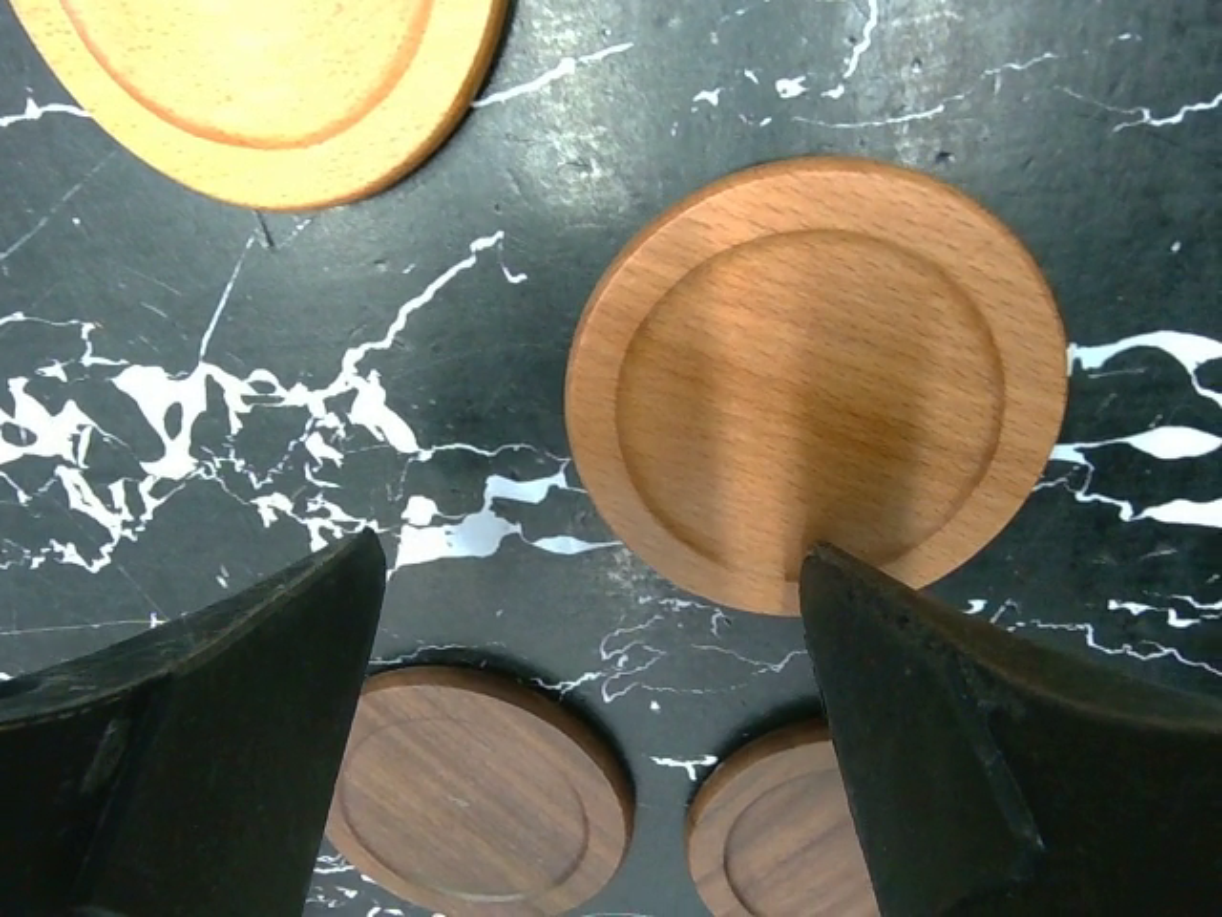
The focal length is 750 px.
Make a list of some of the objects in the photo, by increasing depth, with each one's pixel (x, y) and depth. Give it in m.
- round wooden coaster: [266, 104]; 0.130 m
- round wooden coaster: [862, 358]; 0.132 m
- round wooden coaster: [772, 833]; 0.185 m
- round wooden coaster: [461, 793]; 0.195 m

